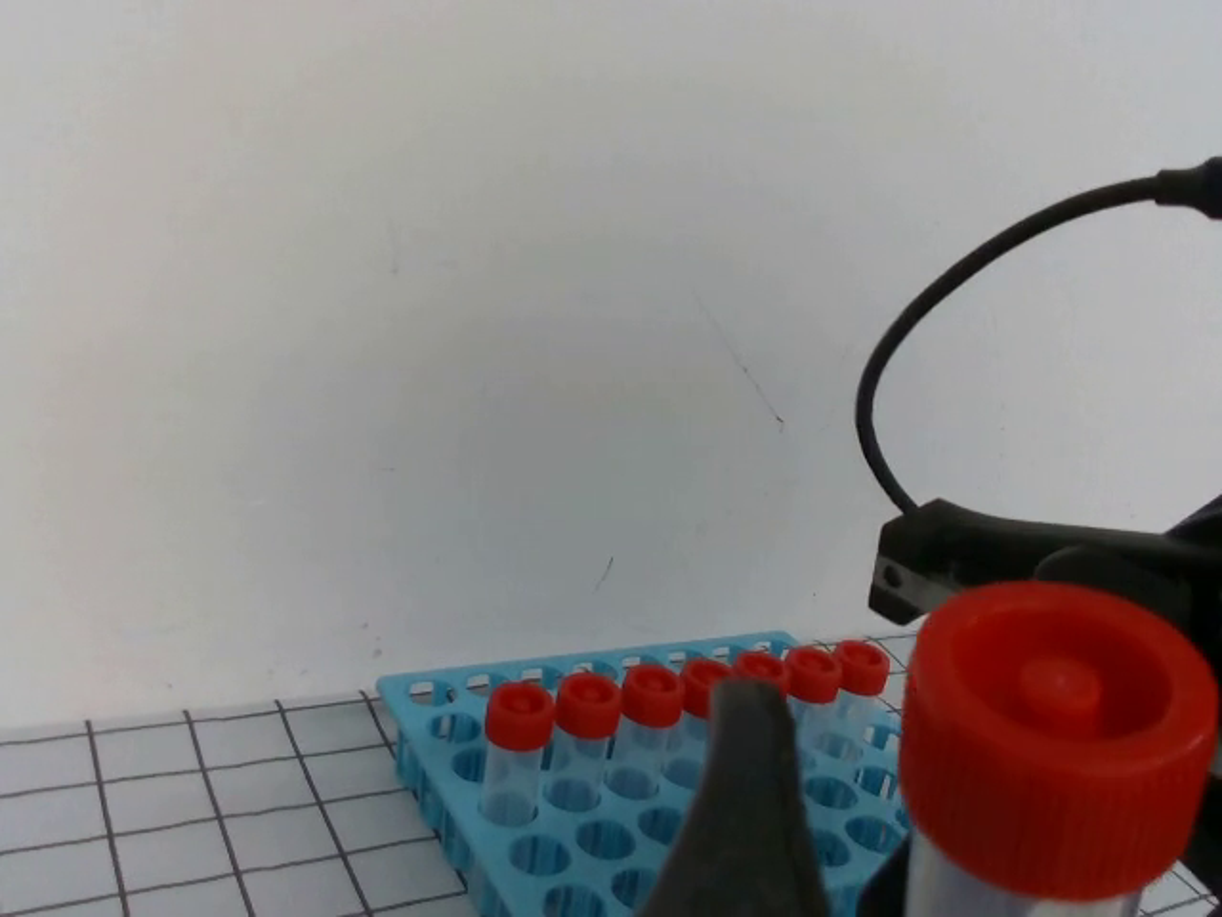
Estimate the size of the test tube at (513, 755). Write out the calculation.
True span ≈ 6.8 cm
Edge pixels: (504, 825), (524, 683)
Span in the image = √((524 - 504)² + (825 - 683)²) = 143 px
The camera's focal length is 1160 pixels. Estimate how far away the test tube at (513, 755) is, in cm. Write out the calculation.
Distance from the camera = focal length · true span / span in the image = 1160 · 6.8 / 143 = 55.2 cm
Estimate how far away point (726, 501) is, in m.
0.792
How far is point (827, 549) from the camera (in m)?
0.849
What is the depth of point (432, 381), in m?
0.665
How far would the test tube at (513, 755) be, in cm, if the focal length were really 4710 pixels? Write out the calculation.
Distance from the camera = focal length · true span / span in the image = 4710 · 6.8 / 143 = 224.0 cm
